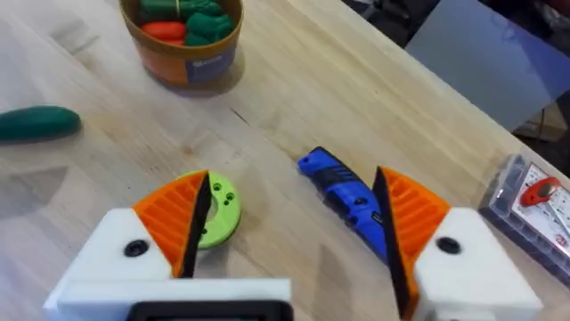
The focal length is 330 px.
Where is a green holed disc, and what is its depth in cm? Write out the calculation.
Location: (218, 209)
Endpoints: (217, 244), (227, 178)
Size in the image = √((227 - 217)² + (244 - 178)²) = 67 px
Physical size ≈ 7.6 cm
Depth = focal length × physical size / size in the image = 330 × 7.6 / 67 = 37.4 cm
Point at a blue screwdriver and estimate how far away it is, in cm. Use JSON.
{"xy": [347, 193], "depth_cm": 39.7}
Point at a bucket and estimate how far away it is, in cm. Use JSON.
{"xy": [183, 36], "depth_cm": 40.5}
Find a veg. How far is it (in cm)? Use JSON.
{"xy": [36, 124], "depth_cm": 35.5}
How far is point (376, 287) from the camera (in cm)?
39.4
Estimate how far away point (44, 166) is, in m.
0.366
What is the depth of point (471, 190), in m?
0.487
